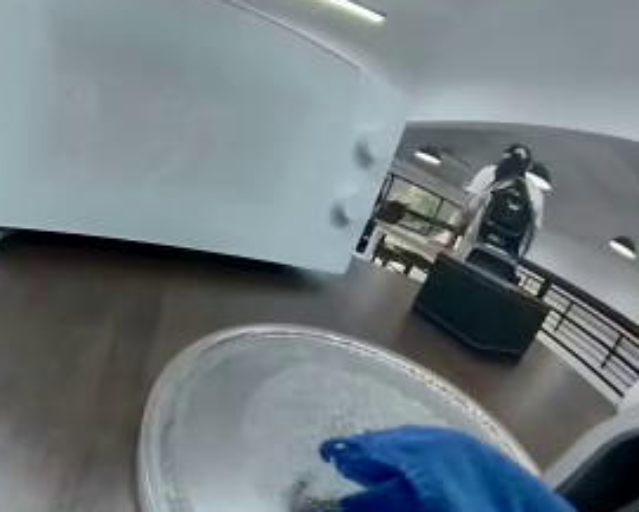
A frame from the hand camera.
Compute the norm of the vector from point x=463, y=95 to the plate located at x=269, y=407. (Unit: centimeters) 513.1
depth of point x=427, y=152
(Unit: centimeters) 583.1
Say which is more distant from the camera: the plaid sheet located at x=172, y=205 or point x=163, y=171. No plaid sheet in view.
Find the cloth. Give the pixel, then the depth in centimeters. x=446, y=496, 10.2 cm
